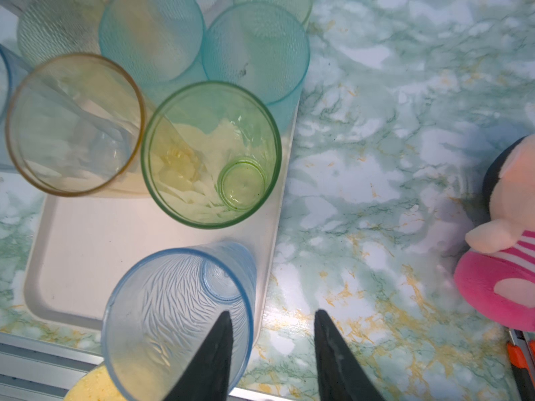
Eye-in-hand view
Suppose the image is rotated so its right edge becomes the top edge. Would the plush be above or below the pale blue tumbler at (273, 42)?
Above.
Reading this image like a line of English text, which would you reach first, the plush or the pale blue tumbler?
The pale blue tumbler.
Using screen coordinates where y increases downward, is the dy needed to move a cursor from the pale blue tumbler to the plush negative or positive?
Positive.
